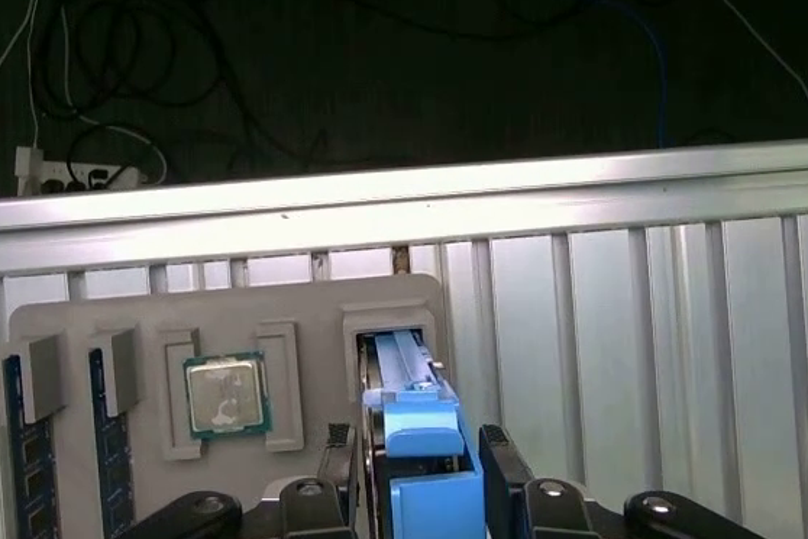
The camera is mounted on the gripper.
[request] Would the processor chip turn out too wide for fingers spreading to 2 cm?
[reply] Yes.
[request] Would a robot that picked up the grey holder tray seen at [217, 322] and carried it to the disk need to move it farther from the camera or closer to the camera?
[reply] Closer.
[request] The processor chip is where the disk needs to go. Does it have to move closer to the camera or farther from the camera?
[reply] Farther.
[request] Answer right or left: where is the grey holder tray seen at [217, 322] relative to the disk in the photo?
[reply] Left.
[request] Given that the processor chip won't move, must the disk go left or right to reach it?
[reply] Left.
